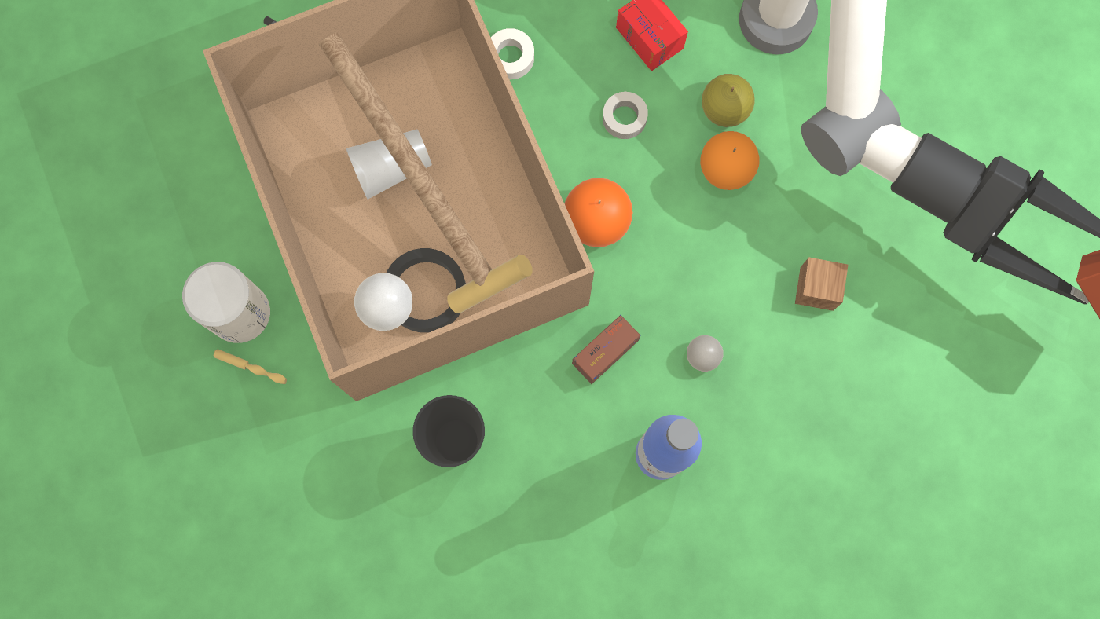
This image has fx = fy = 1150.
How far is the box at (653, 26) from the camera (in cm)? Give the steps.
Real size ≈ 6.3 cm
Edges: (631, 45), (671, 12)
Size in the image = √((671 − 631)² + (45 − 12)²) = 52 px
Distance from the camera = focal length × real size ÷ size in the image = 1150 × 6.3 ÷ 52 = 139.3 cm
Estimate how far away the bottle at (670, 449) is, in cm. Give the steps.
Real size ≈ 5.7 cm
Edges: (649, 428), (688, 467)
Size in the image = √((688 − 649)² + (467 − 428)²) = 55 px
Distance from the camera = focal length × real size ÷ size in the image = 1150 × 5.7 ÷ 55 = 119.2 cm
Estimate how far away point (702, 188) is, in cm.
142.2
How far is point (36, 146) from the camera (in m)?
1.43
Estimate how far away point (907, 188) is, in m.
1.22
